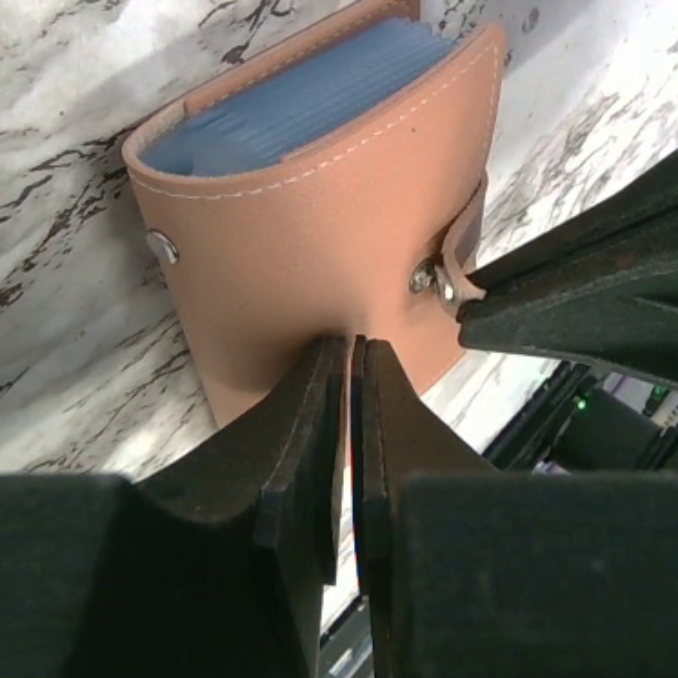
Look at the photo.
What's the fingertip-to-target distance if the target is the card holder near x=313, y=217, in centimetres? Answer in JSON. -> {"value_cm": 4.2}
